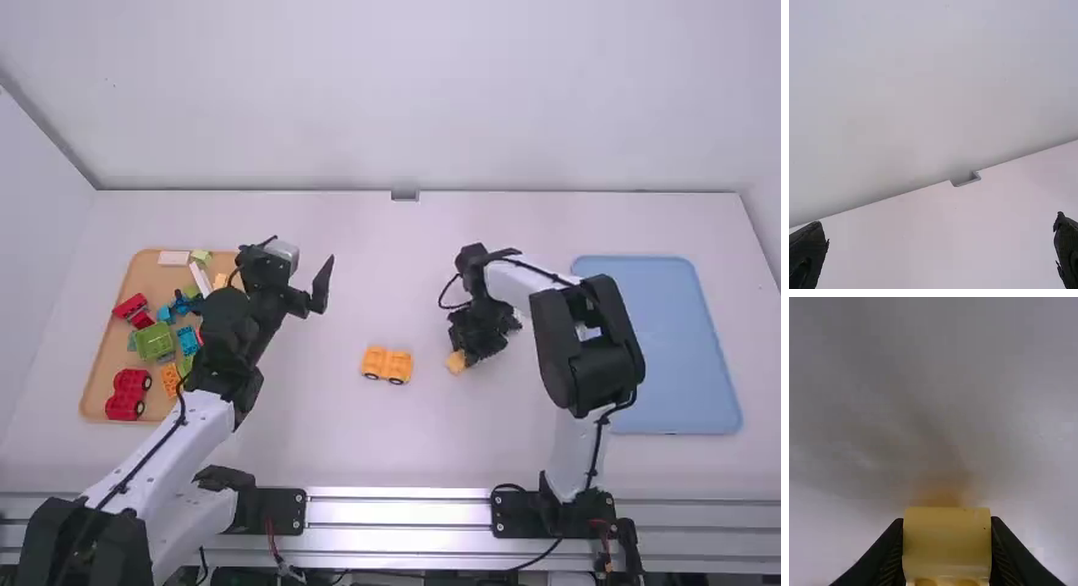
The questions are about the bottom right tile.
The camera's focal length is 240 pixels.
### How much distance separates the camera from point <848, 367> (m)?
0.064 meters

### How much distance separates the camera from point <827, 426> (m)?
0.075 meters

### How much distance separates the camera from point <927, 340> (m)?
0.061 meters

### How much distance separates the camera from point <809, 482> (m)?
0.091 meters

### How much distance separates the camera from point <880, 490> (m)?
0.097 meters

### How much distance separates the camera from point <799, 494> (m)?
0.094 meters

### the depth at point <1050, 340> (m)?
0.063 meters

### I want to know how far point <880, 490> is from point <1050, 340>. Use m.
0.079 meters

